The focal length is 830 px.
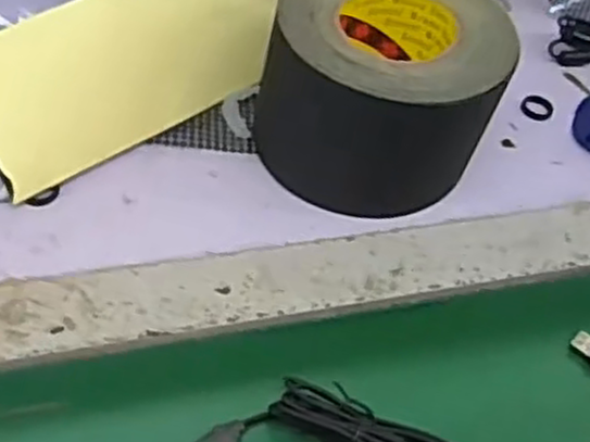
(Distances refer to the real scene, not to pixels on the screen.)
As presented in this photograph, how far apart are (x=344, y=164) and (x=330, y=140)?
1.9 centimetres

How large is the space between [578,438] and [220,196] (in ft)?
0.843

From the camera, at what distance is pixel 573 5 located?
728mm

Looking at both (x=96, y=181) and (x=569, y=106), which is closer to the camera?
(x=96, y=181)

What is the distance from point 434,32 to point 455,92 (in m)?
0.096

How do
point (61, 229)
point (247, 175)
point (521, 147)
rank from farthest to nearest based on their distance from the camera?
point (521, 147) > point (247, 175) > point (61, 229)

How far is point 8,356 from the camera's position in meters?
0.433

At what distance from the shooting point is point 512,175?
59.9 cm

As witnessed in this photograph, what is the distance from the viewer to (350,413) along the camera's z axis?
426 millimetres

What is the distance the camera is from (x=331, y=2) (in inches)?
20.60

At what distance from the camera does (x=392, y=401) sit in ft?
1.474

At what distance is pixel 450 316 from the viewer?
0.496 m

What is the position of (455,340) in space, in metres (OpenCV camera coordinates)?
(0.093, 0.069, 0.486)

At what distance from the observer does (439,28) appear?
555mm

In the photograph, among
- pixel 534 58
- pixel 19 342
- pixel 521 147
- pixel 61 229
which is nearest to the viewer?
pixel 19 342

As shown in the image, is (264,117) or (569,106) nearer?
(264,117)

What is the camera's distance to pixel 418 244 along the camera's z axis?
534 millimetres

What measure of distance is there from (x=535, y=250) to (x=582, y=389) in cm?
10.1

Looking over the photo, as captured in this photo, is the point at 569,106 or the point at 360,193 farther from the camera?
the point at 569,106

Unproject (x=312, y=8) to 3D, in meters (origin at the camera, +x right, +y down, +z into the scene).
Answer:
(0.011, -0.133, 0.515)

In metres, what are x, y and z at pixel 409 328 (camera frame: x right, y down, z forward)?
(0.066, 0.062, 0.486)

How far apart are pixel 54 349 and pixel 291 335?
0.131m

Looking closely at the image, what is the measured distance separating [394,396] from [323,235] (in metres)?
0.122
